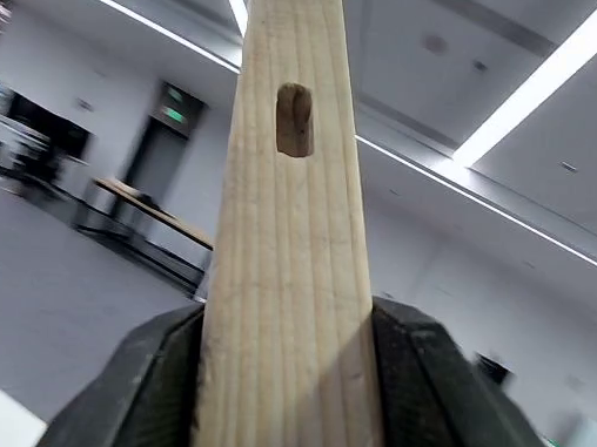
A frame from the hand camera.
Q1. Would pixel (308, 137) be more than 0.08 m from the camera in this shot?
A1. Yes

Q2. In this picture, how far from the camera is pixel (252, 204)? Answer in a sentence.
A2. The camera is 0.094 m from pixel (252, 204).

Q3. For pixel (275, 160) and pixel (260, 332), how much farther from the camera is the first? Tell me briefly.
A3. Looks like 0.025 m.

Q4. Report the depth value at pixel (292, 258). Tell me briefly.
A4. Close to 0.087 m.

